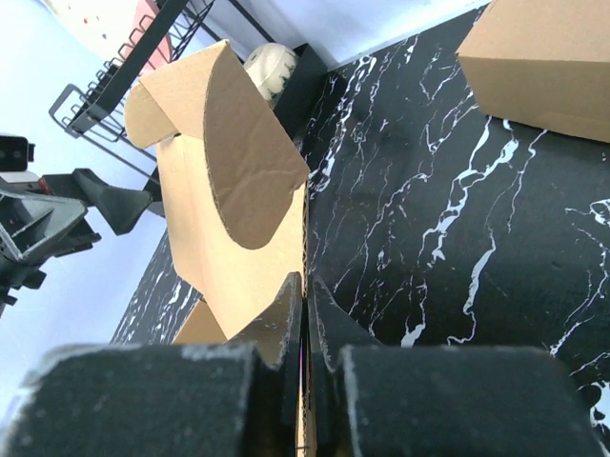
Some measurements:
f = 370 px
is the surface at (500, 190) behind the surface at (140, 283) depth-wise
(Y/N)
Answer: N
From the camera, how far is the surface at (283, 109), in centimeters? Digits only.
Answer: 53.6
Checking: how far is the surface at (283, 109) from the surface at (500, 190), in centimeters? Digits only.
Answer: 34.9
Calculate the distance from the surface at (232, 160) to the surface at (74, 142). Answer in centimeters. Digits only.
Answer: 80.1
How far back from the surface at (36, 417) is the surface at (74, 142) along the optical axis, in centimeters? Digits only.
Answer: 73.7
